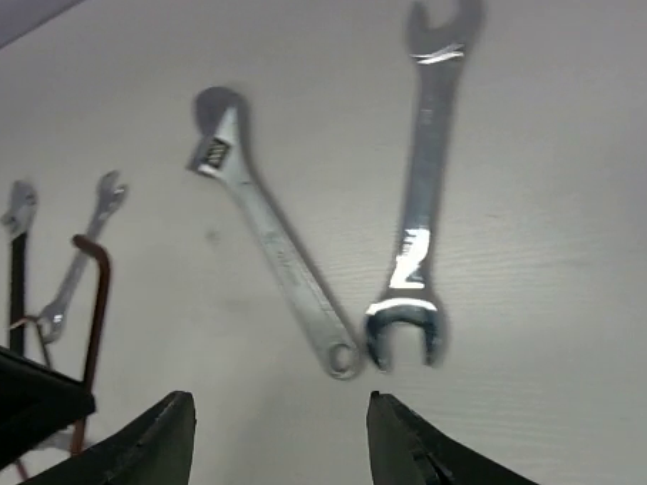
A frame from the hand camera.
After turning the printed photo 360 degrees, which side of the open-end wrench at pixel (423, 200) is the adjustable wrench at pixel (270, 250) on, right or left? -> left
If the camera were pointing due north, would the adjustable wrench at pixel (270, 250) be east or west of the open-end wrench at pixel (423, 200)? -> west
